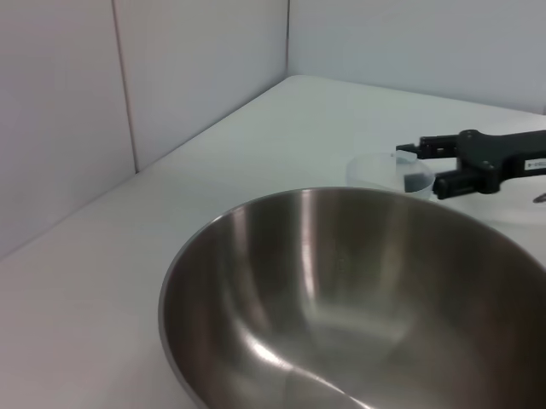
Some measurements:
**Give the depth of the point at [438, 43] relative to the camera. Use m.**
In this image, the depth of the point at [438, 43] is roughly 0.745m.

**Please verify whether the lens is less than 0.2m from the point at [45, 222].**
Nope.

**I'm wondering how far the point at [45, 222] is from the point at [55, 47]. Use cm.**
The estimated distance from the point at [45, 222] to the point at [55, 47] is 15.5cm.

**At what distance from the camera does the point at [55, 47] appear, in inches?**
The range from the camera to the point at [55, 47] is 17.0in.

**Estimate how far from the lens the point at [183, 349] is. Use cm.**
The range from the camera to the point at [183, 349] is 28.4cm.

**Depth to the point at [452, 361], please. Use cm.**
The camera is separated from the point at [452, 361] by 34.4cm.

